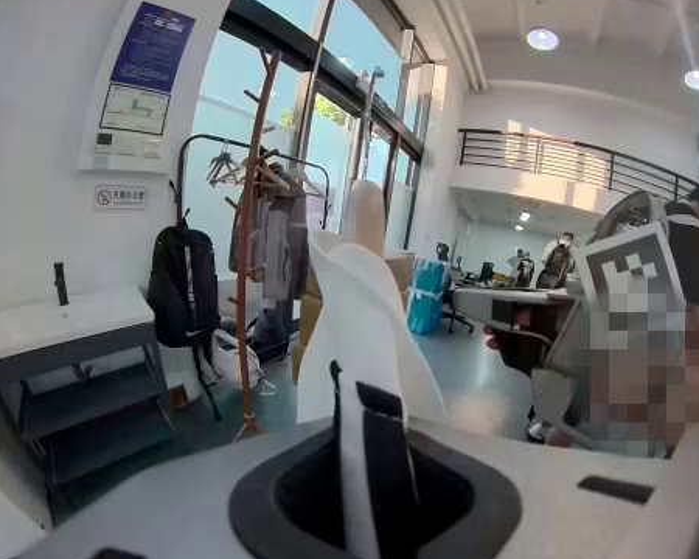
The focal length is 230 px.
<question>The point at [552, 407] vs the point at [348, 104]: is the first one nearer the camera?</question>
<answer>yep</answer>
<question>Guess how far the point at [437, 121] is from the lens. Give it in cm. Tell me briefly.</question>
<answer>356.7 centimetres, roughly.</answer>
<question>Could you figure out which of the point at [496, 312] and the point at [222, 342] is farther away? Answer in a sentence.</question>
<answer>The point at [222, 342] is further away.</answer>
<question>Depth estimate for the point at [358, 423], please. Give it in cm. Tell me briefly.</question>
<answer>7.5 centimetres, roughly.</answer>
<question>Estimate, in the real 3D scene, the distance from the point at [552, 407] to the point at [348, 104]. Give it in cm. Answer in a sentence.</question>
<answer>I get 281.9 centimetres.</answer>
